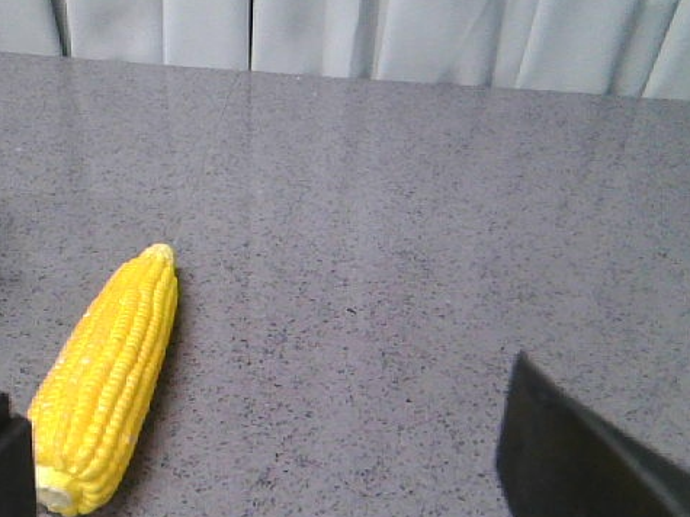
Swinging the camera to the left, is the corn lost from view later or earlier than the middle of the current shot?
Later.
If you faced the camera, which of your ears, right or left, would be nearer to the corn?
Right.
